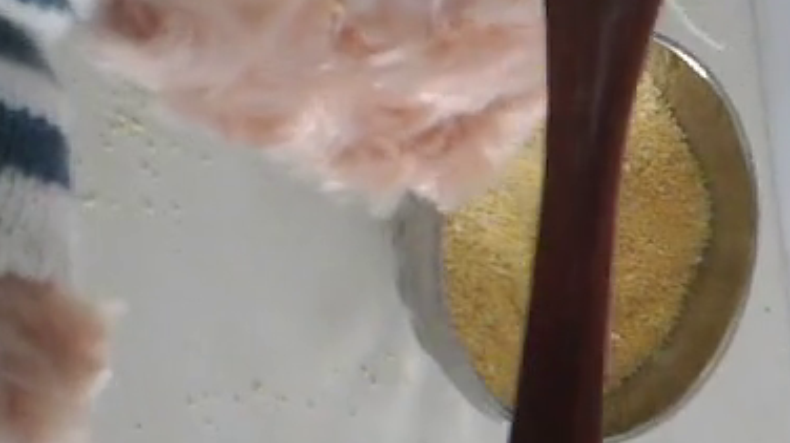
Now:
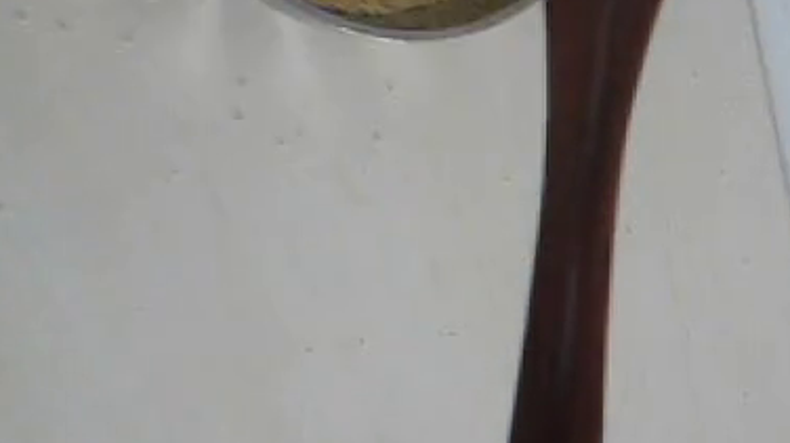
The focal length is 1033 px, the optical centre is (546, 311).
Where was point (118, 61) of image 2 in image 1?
[342, 431]
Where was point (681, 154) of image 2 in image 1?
out of view
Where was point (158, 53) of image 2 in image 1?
[371, 424]
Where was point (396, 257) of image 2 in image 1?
out of view
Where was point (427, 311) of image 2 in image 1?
out of view
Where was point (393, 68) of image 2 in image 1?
hidden
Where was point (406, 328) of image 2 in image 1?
out of view
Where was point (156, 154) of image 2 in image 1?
out of view
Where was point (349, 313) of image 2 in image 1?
out of view
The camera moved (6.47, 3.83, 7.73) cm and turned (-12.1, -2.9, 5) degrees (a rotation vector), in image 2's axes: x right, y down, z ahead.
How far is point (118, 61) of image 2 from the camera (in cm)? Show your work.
Same point in image 1: (342, 431)
Lens distortion: small
With the camera's turn undone = (342, 431) rotated by (12.1, 2.9, -5) degrees = (398, 227)
Parallax in x = 398 - 118 = 280 px
Pixels from centre = 398 - 546 = -148 px
Depth = (focal length × move right - pixels from centre × move ahead) / parallax = (1033 × 6.47 - (-148) × 7.73) / 280 = (6683.51 - (-1144.04)) / 280 = 7827.55 / 280 = 28.0 cm
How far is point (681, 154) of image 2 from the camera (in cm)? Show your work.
Same point in image 1: out of view, so can't triangulate
Depth by eye ≈ 41.1 cm
